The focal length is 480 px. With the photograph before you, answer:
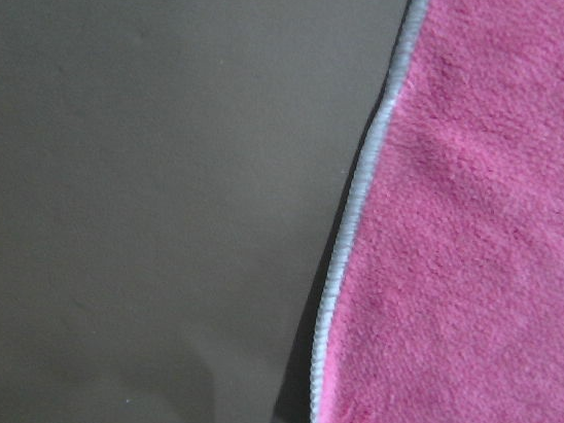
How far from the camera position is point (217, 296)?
0.561 ft

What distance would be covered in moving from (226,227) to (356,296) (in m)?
0.052

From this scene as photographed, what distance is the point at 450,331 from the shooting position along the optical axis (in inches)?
6.78

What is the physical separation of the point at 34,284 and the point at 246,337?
77 mm

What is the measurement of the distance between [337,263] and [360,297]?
1.5 cm

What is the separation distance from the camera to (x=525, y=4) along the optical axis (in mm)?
175

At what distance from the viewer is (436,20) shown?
17.4cm

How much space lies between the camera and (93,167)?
0.167 m

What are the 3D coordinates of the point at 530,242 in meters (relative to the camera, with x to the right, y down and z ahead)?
(0.089, 0.011, 0.174)

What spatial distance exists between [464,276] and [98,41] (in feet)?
0.507

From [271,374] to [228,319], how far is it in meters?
0.025

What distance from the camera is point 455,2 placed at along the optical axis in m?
0.174

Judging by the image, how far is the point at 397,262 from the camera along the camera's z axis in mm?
172

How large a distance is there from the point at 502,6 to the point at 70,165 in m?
0.166

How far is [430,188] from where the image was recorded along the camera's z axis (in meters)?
0.173

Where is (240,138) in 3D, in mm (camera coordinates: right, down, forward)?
(-15, -26, 171)

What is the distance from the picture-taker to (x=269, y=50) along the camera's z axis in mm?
171

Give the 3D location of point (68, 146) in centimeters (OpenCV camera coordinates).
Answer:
(-7.6, -2.3, 16.7)
